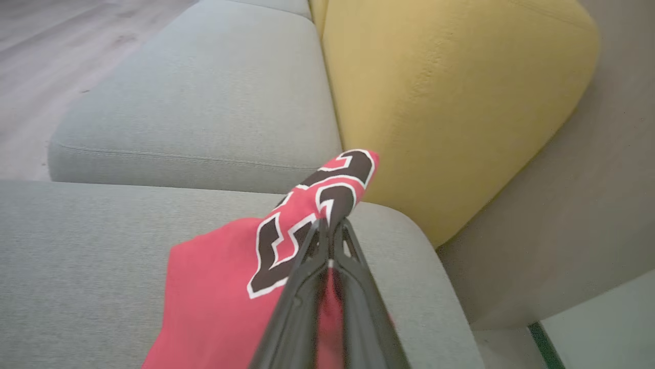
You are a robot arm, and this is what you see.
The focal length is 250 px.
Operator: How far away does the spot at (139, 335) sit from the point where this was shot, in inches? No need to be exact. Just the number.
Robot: 8
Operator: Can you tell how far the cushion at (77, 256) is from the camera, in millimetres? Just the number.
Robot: 252
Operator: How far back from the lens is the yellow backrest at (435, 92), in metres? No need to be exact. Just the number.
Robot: 0.35
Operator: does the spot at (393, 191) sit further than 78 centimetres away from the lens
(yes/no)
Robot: no
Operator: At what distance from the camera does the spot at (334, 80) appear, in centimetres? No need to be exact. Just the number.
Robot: 75
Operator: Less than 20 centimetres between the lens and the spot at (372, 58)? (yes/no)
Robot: no
